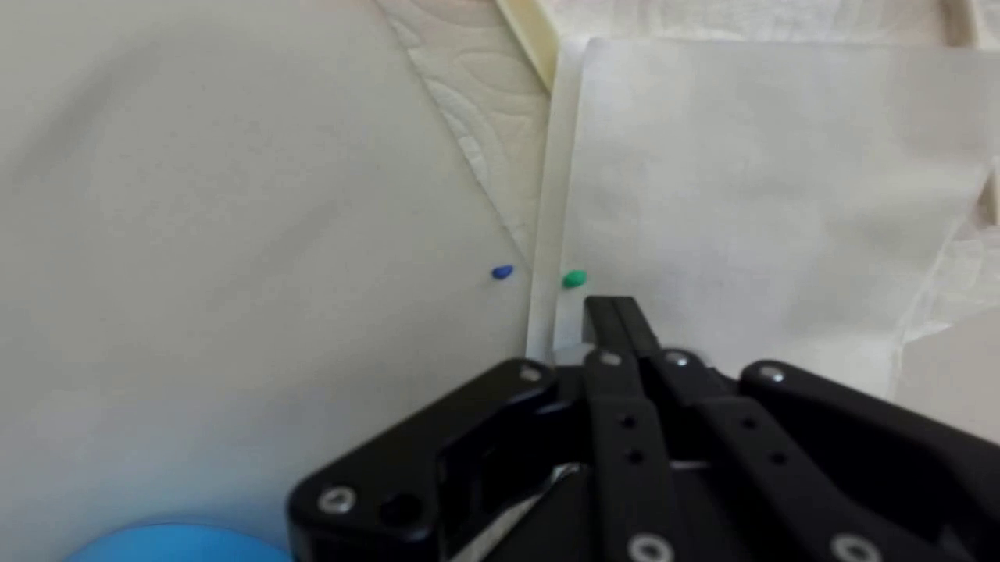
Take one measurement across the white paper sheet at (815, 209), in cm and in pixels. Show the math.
True span ≈ 12.6 cm
Opposite edges: (570, 180), (956, 227)
Span in pixels = √((956 − 570)² + (227 − 180)²) = 389 px
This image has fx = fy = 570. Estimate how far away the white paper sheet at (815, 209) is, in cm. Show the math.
Depth = focal length × true span ÷ span in pixels = 570 × 12.6 ÷ 389 = 18.5 cm
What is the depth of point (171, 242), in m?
0.180
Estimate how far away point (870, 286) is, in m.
0.194
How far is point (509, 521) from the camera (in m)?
0.120
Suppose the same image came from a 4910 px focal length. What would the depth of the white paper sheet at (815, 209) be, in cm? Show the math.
Depth = focal length × true span ÷ span in pixels = 4910 × 12.6 ÷ 389 = 159.0 cm
